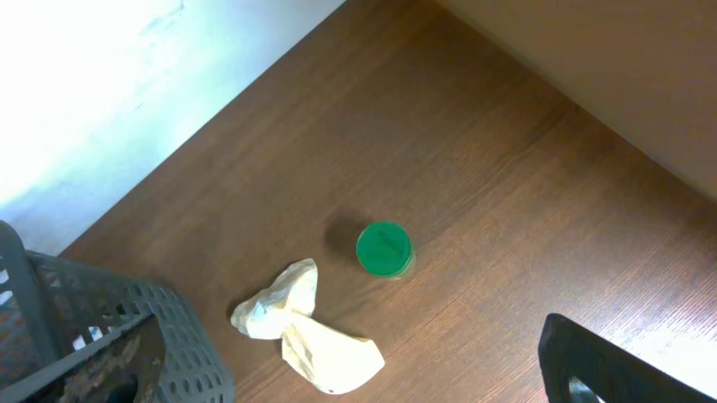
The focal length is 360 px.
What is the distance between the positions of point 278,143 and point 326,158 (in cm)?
9.1

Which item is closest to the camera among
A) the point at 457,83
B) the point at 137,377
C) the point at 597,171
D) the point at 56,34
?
the point at 137,377

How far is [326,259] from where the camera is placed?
53.3 centimetres

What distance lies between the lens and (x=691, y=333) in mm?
415

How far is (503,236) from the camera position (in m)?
0.488

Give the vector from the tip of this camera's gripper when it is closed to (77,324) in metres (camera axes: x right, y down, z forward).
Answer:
(-0.247, 0.076, 0.226)

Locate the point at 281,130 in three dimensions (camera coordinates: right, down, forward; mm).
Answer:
(-123, -117, 611)

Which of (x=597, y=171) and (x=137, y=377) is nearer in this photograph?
(x=137, y=377)

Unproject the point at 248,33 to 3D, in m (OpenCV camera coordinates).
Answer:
(-0.169, -0.264, 0.571)

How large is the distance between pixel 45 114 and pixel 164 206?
0.212 meters

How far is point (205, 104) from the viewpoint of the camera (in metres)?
0.619

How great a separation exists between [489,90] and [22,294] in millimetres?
590

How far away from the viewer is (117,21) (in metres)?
0.436

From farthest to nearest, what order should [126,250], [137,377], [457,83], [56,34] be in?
1. [126,250]
2. [457,83]
3. [56,34]
4. [137,377]

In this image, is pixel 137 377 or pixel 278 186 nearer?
pixel 137 377

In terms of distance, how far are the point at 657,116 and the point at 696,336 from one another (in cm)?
25.8

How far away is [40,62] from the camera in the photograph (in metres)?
0.416

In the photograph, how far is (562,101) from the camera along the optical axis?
20.50 inches

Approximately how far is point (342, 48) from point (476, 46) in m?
0.223

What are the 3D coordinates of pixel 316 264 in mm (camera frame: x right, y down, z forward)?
(-57, 95, 534)

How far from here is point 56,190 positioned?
547 mm

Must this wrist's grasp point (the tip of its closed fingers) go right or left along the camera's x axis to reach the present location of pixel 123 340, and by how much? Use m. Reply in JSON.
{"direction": "left", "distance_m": 0.050}

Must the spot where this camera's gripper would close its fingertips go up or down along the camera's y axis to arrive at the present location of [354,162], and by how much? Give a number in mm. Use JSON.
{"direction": "up", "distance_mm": 93}

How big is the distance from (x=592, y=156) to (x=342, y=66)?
404 millimetres

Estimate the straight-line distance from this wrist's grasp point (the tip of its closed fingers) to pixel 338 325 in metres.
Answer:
0.432

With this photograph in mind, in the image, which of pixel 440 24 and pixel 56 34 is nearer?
pixel 56 34

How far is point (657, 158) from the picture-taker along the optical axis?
0.469m
